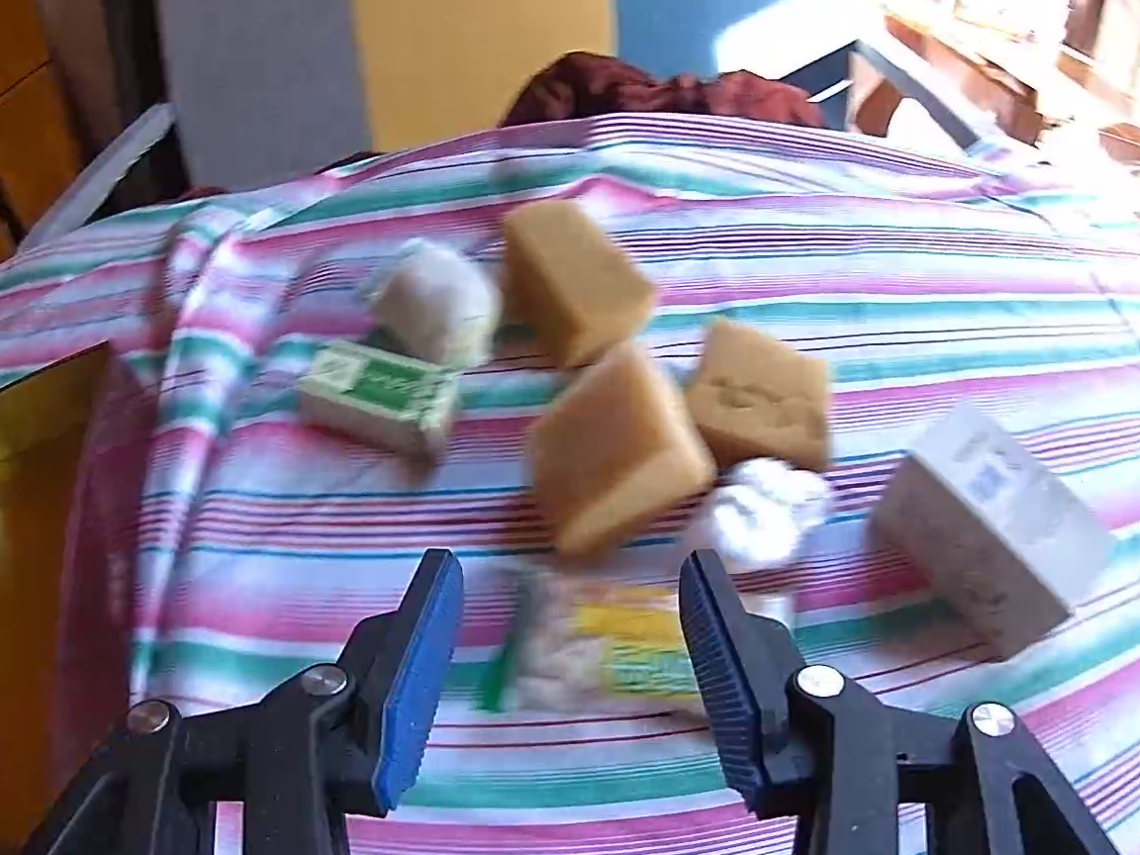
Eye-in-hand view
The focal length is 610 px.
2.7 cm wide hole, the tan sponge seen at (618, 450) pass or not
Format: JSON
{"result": false}
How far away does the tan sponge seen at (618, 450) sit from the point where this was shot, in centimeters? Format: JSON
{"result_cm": 21.5}
